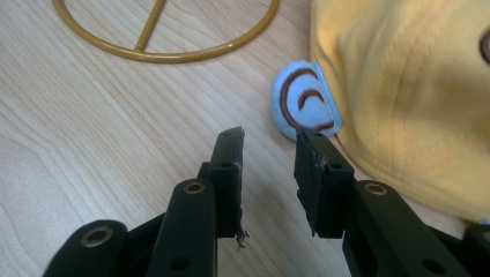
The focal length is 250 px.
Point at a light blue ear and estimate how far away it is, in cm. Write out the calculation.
Pixel: (303, 102)
Opposite edges: (272, 113), (330, 92)
Apparent span = sqrt((330 - 272)^2 + (113 - 92)^2) = 62 px
Real span ≈ 3.5 cm
Depth = focal length * real span / apparent span = 250 * 3.5 / 62 = 14.1 cm
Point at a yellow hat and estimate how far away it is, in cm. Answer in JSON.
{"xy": [400, 51], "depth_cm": 9.5}
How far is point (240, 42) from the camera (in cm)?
16.3
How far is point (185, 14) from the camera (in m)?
0.173
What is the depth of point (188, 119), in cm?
13.9
